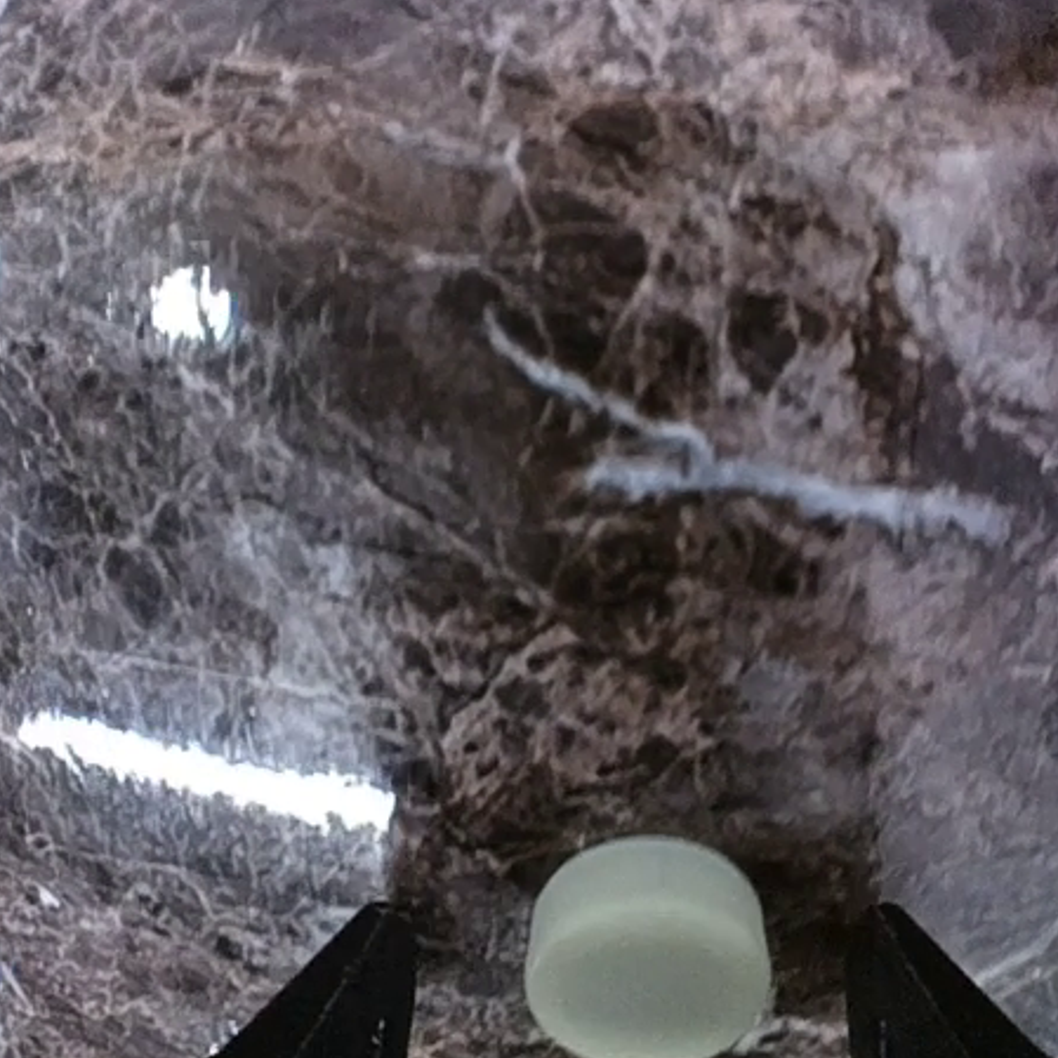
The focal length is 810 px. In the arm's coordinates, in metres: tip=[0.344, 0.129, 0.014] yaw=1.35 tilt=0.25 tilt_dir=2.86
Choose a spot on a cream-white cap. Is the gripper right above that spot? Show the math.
Cream-white cap: at (649, 971)
Where the gripper would land: (633, 949)
Offset right in the image ≈ 0.001 m
Offset up in the image ≈ 0.003 m
Image right, in the arm's axes = (cos(yaw), sin(yaw)) = (cos(1.35), sin(1.35)) = (0.219, 0.976)
Image up, in the arm's axes = (-sin(yaw), cos(yaw)) = (-0.976, 0.219)
Move = offset right × image right + offset up × image up = 0.001 × (0.219, 0.976) + 0.003 × (-0.976, 0.219) = (-0.003, 0.002) m
Goal = tip + move = (0.344, 0.129) + (-0.003, 0.002) = (0.341, 0.131) m
Length of the move = √((-0.003)² + 0.002²) = 0.004 m
Lined up (within 0.02 m)? 0.004 < 0.02, so yes
